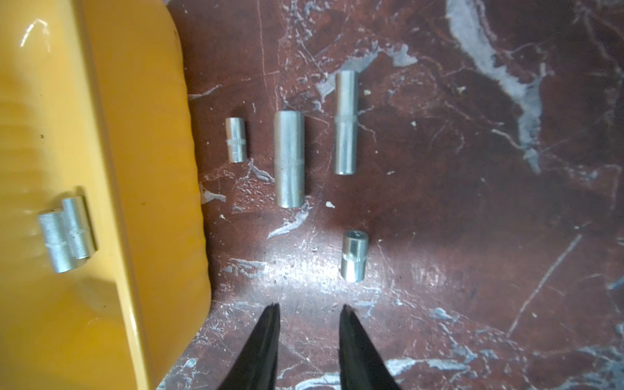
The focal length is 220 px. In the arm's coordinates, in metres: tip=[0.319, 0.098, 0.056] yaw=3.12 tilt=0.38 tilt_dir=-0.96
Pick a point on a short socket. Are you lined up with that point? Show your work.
Short socket: at (354, 237)
Where the gripper would land: (325, 265)
Offset right in the picture ≈ 0.018 m
Offset up in the picture ≈ 0.022 m
Picture right, in the arm's axes = (cos(yaw), sin(yaw)) = (cos(3.12), sin(3.12)) = (-1.000, 0.022)
Picture up, in the arm's axes = (-sin(yaw), cos(yaw)) = (-0.022, -1.000)
Move = offset right × picture right + offset up × picture up = 0.018 × (-1.000, 0.022) + 0.022 × (-0.022, -1.000) = (-0.018, -0.022) m
Target = tip + move = (0.319, 0.098) + (-0.018, -0.022) = (0.301, 0.076) m
Length of the move = √((-0.018)² + (-0.022)²) = 0.028 m
Lined up (within 0.02 m)? 0.028 ≥ 0.02, so no
